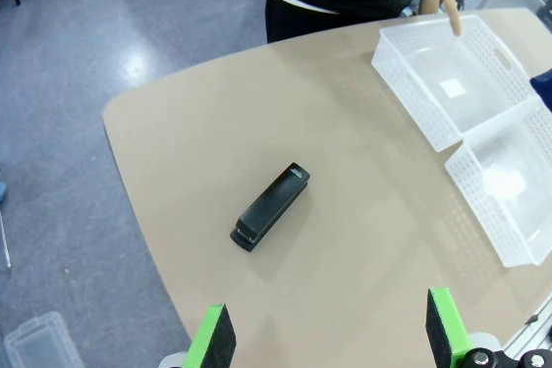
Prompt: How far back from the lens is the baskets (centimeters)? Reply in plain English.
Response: The baskets lie at roughly 50.3 centimetres from the camera.

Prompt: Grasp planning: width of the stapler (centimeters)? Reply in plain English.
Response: Edge to edge, the stapler spans 3.3 centimetres.

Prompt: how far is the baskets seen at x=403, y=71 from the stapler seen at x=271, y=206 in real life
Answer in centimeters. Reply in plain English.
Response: A straight line from the stapler to the baskets would be 30.3 centimetres long.

